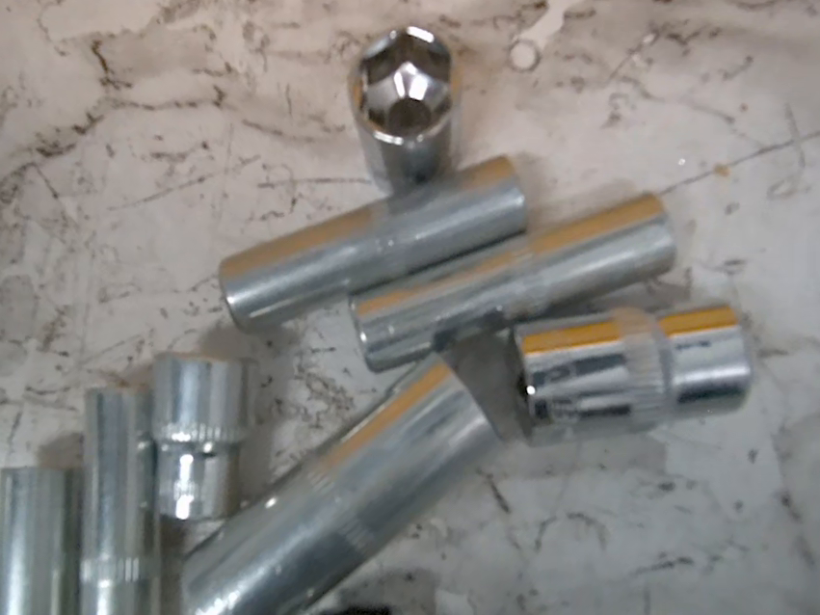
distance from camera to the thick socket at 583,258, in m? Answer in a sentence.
The z-distance from the camera to the thick socket at 583,258 is 0.097 m.
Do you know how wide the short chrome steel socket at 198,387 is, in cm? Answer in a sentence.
Edge to edge, the short chrome steel socket at 198,387 spans 1.4 cm.
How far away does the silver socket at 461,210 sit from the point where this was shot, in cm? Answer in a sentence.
The distance between the lens and the silver socket at 461,210 is 9.9 cm.
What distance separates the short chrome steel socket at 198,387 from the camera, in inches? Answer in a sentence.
From the lens, the short chrome steel socket at 198,387 is about 3.8 in away.
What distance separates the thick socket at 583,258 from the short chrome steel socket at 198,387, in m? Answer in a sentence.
The real-world distance between the thick socket at 583,258 and the short chrome steel socket at 198,387 is approximately 0.061 m.
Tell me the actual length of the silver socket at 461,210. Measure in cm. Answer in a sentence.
End to end, the silver socket at 461,210 spans about 4.9 cm.
